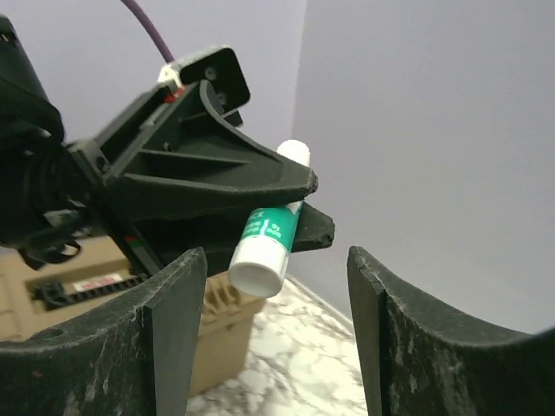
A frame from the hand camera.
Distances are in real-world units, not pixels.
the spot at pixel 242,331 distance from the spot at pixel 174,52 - 50 centimetres
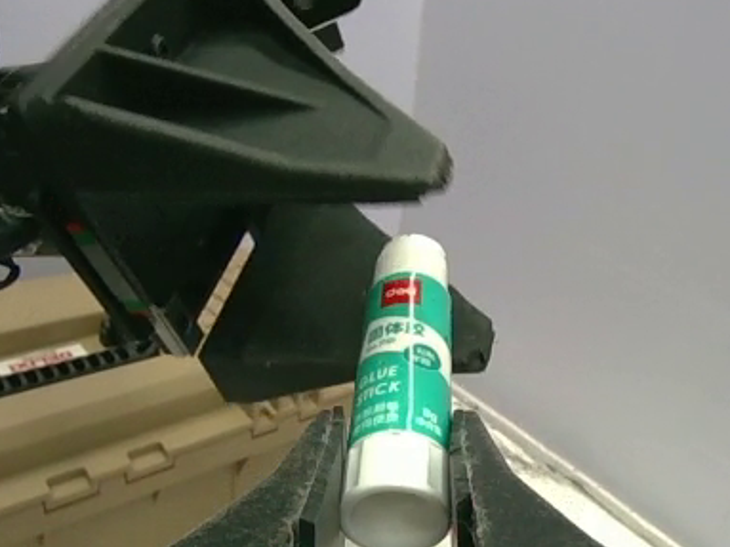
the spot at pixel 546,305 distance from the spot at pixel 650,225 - 17 centimetres
